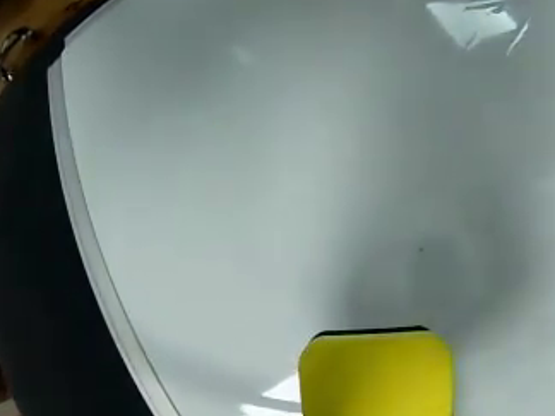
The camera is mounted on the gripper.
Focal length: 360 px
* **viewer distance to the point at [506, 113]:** 0.164 meters
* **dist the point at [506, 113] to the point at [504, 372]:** 0.140 meters
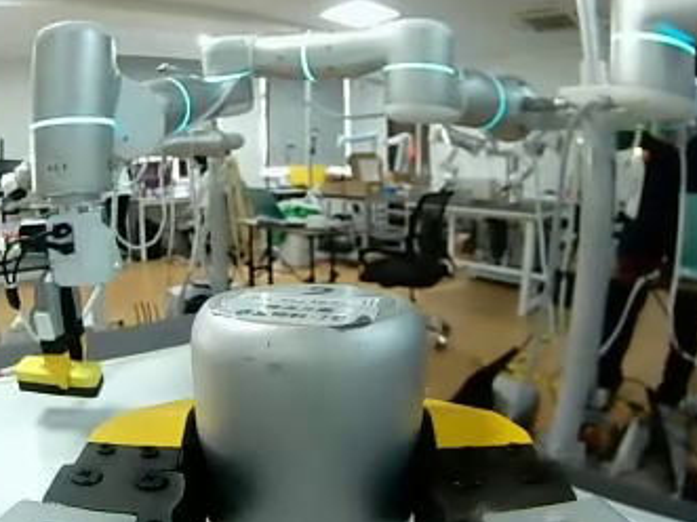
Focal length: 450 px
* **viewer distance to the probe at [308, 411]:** 0.073 meters
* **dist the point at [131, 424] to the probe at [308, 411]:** 0.044 meters
